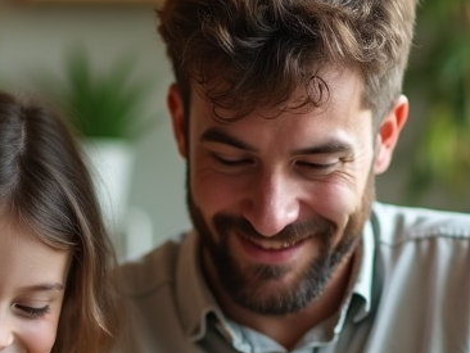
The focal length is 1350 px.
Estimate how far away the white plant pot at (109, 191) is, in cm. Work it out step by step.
Opposite edges: (87, 138), (116, 235)
Real span ≈ 30.2 cm
Span in pixels = sqrt((116 - 87)^2 + (235 - 138)^2) = 101 px
Depth = focal length * real span / span in pixels = 1350 * 30.2 / 101 = 403.7 cm
